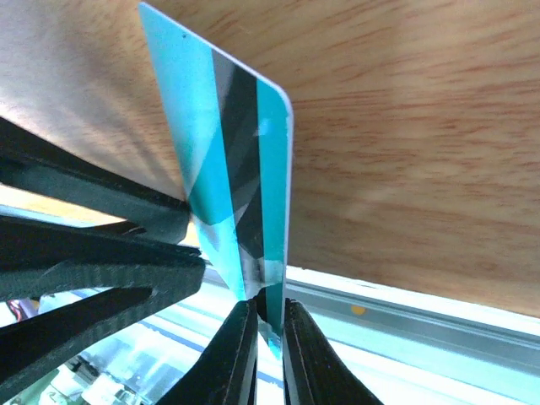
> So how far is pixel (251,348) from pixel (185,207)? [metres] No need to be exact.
Somewhere around 0.05 m.
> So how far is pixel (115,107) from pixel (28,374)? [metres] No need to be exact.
Somewhere around 0.07 m.
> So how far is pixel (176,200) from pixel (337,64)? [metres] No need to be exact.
Somewhere around 0.07 m.
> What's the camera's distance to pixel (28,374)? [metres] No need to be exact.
Maybe 0.08 m.
